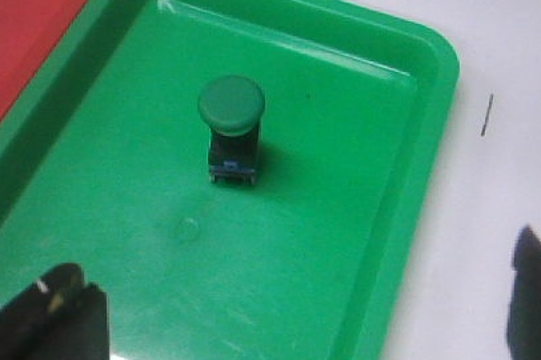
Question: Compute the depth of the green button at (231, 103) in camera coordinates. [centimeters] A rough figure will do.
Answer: 37 centimeters

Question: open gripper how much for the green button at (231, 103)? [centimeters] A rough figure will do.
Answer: 4 centimeters

